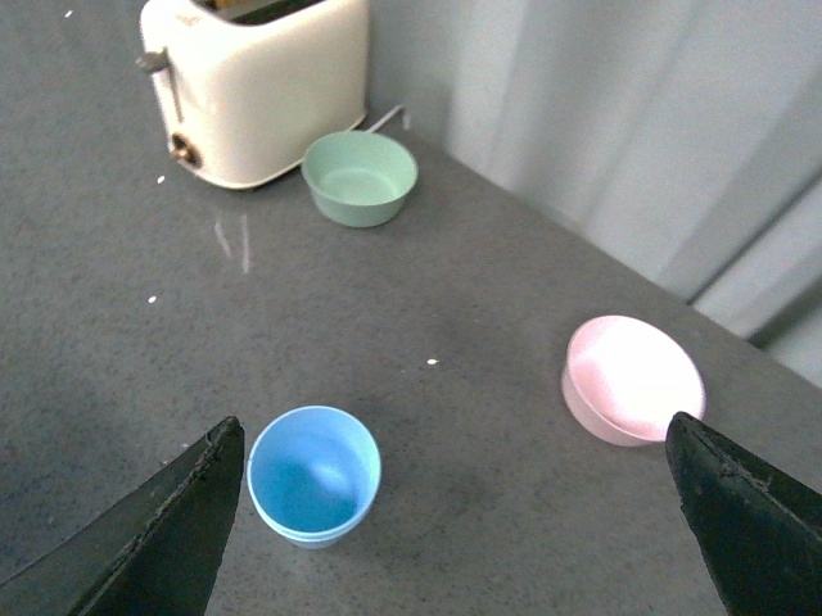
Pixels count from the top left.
Give the distance from the end effector fingertips to the blue cup. (in centimetres)
=> 28.5 centimetres
